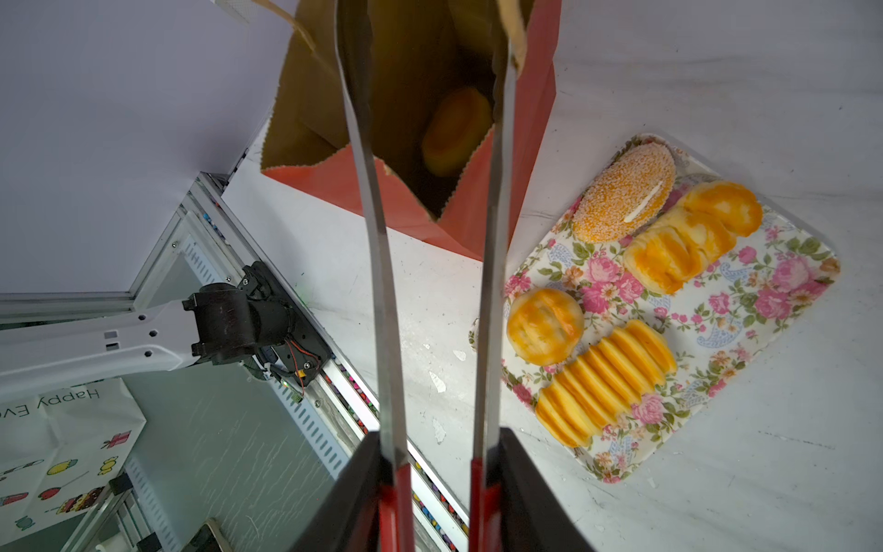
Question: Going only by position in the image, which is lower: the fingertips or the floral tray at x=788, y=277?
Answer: the fingertips

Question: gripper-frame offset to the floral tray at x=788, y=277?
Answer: right: 0.338 m, down: 0.051 m and forward: 0.204 m

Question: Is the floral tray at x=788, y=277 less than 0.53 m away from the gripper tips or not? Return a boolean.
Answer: true

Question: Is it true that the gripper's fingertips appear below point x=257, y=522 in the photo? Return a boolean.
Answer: false

